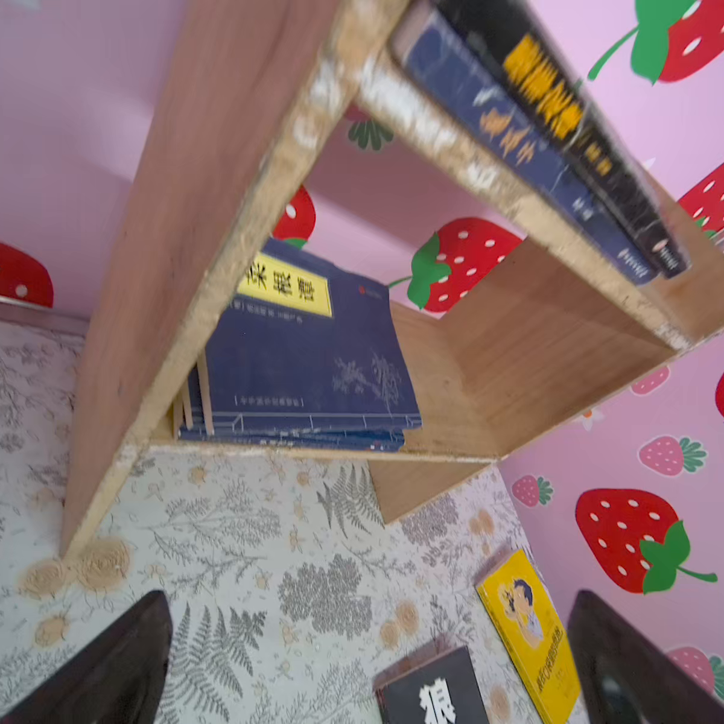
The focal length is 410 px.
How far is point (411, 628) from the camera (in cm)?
52.7
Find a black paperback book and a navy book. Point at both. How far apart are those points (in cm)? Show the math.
Black paperback book: at (435, 695), depth ≈ 48.1 cm
Navy book: at (303, 353), depth ≈ 27.8 cm
Difference across the image ≈ 38.9 cm
Depth difference = 48.1 - 27.8 = 20.3 cm
Total distance = √(difference across the image² + depth difference²) = √(38.9² + 20.3²) = 43.9 cm
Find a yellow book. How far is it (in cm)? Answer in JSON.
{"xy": [512, 592], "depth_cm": 65.8}
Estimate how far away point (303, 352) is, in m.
0.28
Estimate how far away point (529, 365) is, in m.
0.46
